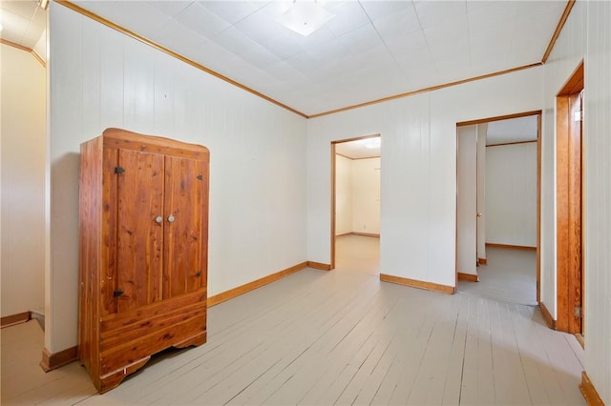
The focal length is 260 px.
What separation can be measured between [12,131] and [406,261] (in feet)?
15.3

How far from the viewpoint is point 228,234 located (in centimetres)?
320

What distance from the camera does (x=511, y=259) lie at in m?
5.30

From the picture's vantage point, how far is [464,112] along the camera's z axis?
3260 millimetres

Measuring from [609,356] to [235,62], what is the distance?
364 centimetres

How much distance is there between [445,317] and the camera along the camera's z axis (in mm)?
2680

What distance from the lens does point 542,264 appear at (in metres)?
2.76

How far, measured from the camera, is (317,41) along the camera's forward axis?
2455 mm

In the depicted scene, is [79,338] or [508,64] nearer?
[79,338]

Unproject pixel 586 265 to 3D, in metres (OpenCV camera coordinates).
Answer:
(1.83, 0.41, 1.69)

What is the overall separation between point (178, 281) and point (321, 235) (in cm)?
280

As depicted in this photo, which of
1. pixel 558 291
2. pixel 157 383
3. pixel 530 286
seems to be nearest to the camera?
pixel 157 383

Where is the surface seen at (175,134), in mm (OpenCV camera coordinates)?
(-1340, -702, 2672)

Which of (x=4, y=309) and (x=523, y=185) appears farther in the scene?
(x=523, y=185)

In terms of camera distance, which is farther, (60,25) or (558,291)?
(558,291)

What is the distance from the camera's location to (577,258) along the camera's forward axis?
225 cm

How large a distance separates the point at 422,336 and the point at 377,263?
263 cm

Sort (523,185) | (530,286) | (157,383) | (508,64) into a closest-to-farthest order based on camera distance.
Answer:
(157,383)
(508,64)
(530,286)
(523,185)

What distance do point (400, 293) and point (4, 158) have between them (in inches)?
177

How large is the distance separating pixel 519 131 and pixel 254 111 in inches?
220

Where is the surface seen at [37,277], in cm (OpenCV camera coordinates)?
(-275, 77, 267)

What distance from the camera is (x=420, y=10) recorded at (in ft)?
6.73

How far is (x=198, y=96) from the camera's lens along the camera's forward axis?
9.48 ft
